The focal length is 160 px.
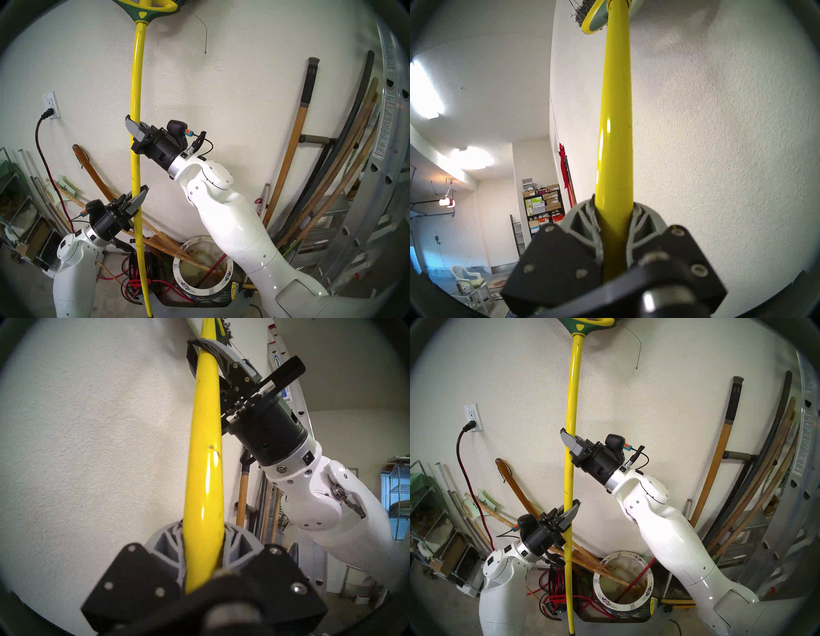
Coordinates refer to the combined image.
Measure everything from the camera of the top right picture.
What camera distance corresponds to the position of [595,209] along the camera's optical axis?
9.6 centimetres

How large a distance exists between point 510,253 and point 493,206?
1638 mm

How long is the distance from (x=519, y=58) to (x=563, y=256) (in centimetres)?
253.4

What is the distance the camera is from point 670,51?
29.3cm

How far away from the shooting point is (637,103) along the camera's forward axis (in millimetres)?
423

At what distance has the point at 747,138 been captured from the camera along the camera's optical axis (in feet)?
0.648

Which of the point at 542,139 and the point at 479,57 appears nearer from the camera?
the point at 479,57

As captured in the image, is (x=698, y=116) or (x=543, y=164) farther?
(x=543, y=164)

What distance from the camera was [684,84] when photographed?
27.9 cm

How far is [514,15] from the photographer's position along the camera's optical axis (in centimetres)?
130.2

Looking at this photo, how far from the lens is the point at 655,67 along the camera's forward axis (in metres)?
0.339

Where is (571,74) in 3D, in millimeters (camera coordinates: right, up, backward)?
(-289, 565, -1048)

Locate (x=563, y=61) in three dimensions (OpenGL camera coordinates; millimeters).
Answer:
(-412, 797, -1238)

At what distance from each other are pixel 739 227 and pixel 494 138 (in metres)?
4.128

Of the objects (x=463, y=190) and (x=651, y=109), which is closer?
(x=651, y=109)

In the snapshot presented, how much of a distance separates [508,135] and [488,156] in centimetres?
113.8

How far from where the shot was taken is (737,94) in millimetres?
199

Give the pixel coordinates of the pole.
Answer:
(616, 111)
